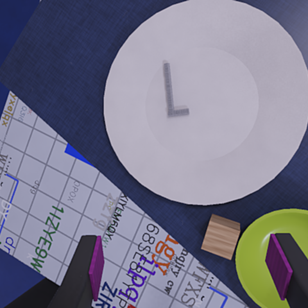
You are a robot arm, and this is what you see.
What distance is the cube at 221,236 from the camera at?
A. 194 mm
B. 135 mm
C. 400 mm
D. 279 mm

D

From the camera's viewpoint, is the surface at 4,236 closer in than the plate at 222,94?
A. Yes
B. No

B

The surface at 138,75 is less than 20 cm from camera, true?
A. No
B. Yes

A

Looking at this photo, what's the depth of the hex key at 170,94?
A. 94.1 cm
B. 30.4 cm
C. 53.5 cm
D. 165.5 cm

B

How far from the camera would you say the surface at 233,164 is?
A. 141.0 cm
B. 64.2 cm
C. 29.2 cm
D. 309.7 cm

C

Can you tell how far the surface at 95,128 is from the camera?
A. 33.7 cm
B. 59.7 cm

A

